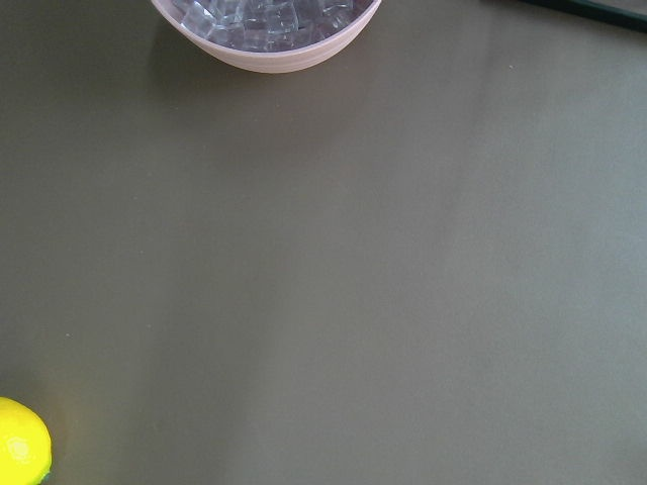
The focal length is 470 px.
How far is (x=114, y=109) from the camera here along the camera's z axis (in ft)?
1.38

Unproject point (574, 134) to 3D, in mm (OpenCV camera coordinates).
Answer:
(222, -95, 415)

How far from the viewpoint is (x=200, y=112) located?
42.1 centimetres

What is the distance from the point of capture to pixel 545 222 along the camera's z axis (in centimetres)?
40.8

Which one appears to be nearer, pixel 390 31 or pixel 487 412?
pixel 487 412

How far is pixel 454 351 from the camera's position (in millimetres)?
399

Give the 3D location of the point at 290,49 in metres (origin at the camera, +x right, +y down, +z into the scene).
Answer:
(-0.027, -0.152, 0.369)

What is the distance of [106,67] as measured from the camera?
426mm

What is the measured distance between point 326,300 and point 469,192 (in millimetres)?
158

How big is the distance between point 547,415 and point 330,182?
0.27 metres

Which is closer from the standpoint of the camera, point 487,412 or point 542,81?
point 487,412

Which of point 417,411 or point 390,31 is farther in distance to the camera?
point 390,31

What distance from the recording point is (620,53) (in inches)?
16.62

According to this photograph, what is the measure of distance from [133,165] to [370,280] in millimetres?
234

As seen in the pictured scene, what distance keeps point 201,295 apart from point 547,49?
381 millimetres

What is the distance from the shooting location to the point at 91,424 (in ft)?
1.30

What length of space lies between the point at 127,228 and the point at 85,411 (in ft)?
0.52

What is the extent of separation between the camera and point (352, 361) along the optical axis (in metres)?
0.40

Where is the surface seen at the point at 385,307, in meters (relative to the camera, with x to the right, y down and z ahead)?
(0.052, 0.058, 0.403)

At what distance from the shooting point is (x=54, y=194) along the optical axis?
0.41 meters

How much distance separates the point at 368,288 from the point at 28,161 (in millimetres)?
324
